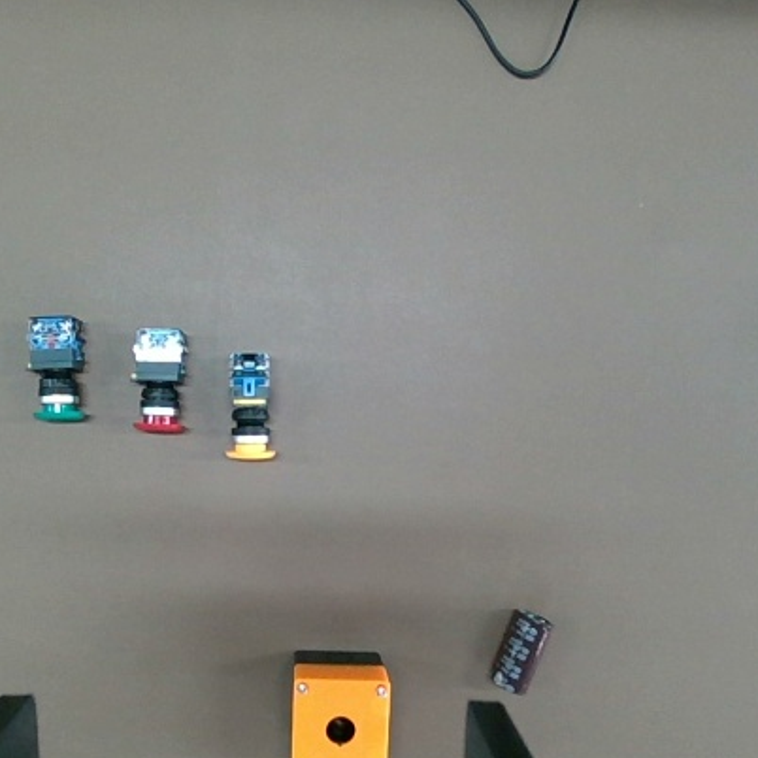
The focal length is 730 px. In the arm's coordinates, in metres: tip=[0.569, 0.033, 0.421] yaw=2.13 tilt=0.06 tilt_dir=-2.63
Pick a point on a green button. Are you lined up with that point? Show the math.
Green button: pixel (53, 366)
Where the gripper would land: (286, 499)
Gap right in the image: about -0.173 m
Gap up in the image: about 0.107 m
Image right, in the arm's axes = (cos(yaw), sin(yaw)) = (cos(2.13), sin(2.13)) = (-0.531, 0.848)
Image up, in the arm's axes = (-sin(yaw), cos(yaw)) = (-0.848, -0.531)
Move = gap right * image right + gap up * image up = -0.173 * (-0.531, 0.848) + 0.107 * (-0.848, -0.531) = (0.001, -0.204) m
Target = tip + move = (0.569, 0.033) + (0.001, -0.204) = (0.570, -0.171) m
Length of the move = sqrt(0.001^2 + (-0.204)^2) = 0.204 m
Lined up (within 0.02 m)? 0.204 >= 0.02, so no
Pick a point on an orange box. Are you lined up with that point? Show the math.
Orange box: pixel (340, 715)
Where the gripper would land: (286, 499)
Gap right in the image: about 0.037 m
Gap up in the image: about -0.155 m
Image right, in the arm's axes = (cos(yaw), sin(yaw)) = (cos(2.13), sin(2.13)) = (-0.531, 0.848)
Image up, in the arm's axes = (-sin(yaw), cos(yaw)) = (-0.848, -0.531)
Move = gap right * image right + gap up * image up = 0.037 * (-0.531, 0.848) + (-0.155) * (-0.848, -0.531) = (0.112, 0.114) m
Target = tip + move = (0.569, 0.033) + (0.112, 0.114) = (0.681, 0.147) m
Length of the move = sqrt(0.112^2 + 0.114^2) = 0.160 m
Lined up (within 0.02 m)? 0.160 >= 0.02, so no
